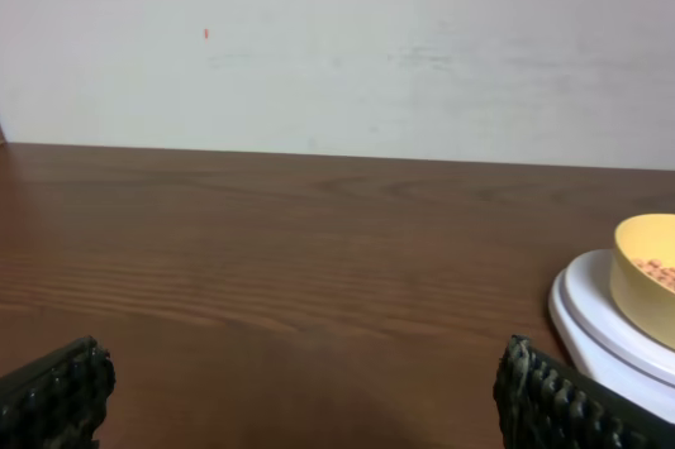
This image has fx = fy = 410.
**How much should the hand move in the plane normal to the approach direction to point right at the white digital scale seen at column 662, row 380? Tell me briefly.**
It's 21.8 centimetres right and 12.6 centimetres down.

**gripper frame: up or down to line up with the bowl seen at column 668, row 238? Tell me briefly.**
It's down.

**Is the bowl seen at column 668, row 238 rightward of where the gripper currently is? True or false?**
True

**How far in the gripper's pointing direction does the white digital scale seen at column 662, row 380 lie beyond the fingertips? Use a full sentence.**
The approach-axis offset between the TCP and the white digital scale seen at column 662, row 380 is 11.3 centimetres.

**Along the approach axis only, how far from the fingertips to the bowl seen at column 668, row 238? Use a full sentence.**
The axial distance from the jaws to the bowl seen at column 668, row 238 is 20.3 centimetres.

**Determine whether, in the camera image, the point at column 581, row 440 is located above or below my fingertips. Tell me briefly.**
In the camera image, the point at column 581, row 440 is below the fingertips.

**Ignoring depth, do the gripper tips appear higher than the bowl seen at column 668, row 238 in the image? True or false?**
False.

